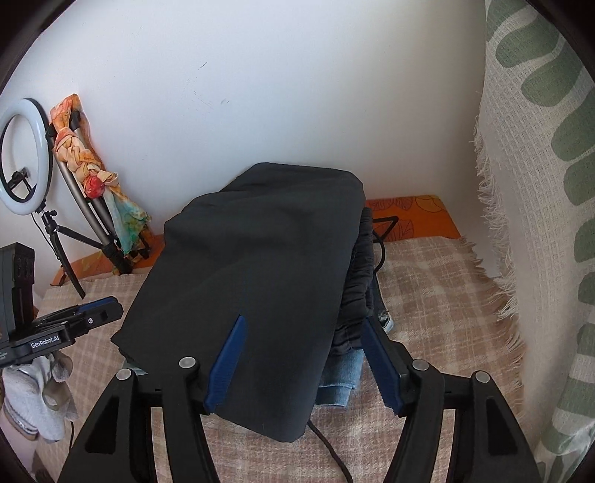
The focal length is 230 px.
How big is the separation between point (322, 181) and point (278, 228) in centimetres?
8.6

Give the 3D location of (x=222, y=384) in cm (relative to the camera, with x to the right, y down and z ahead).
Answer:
(-2.9, 5.4, 7.3)

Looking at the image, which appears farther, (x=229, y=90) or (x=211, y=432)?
(x=229, y=90)

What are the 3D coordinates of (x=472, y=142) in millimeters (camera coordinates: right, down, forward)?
(244, -146, 233)

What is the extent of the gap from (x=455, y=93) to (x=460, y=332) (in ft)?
0.91

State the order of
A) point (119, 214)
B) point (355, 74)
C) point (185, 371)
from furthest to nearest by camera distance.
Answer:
point (119, 214)
point (355, 74)
point (185, 371)

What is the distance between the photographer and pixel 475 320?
172mm

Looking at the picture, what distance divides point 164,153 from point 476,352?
1.461ft

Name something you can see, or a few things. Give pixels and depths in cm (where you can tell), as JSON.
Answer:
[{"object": "checked blanket", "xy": [428, 290], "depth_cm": 20.8}, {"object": "gathered waistband", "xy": [354, 294]}]

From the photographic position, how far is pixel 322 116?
0.24m

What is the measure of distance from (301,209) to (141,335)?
0.669 feet

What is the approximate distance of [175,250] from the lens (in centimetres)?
25.5

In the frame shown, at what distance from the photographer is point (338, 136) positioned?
26.1 cm

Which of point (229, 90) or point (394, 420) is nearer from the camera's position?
point (394, 420)

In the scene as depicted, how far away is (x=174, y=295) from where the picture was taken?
206mm

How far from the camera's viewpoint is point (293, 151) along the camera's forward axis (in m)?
0.28

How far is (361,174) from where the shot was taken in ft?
0.98

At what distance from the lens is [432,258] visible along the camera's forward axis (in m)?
0.23
